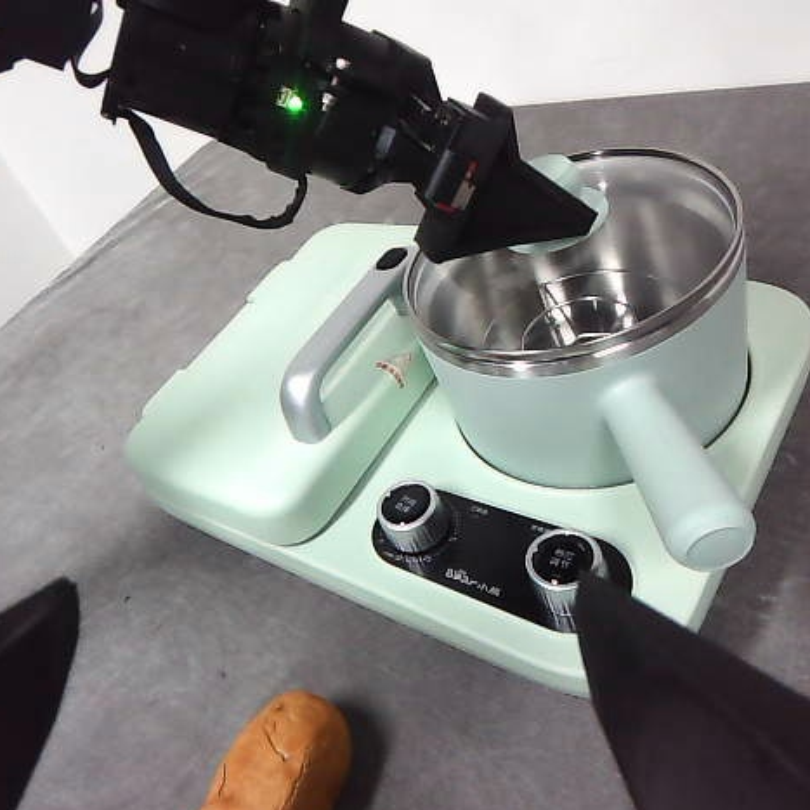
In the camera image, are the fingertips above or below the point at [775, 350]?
Below.
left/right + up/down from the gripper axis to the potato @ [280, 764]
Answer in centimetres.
Left by 2.2 centimeters, then down by 20.6 centimeters.
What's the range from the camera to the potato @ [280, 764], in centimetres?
Approximately 35.8 centimeters.
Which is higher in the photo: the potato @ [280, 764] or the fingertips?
The fingertips.
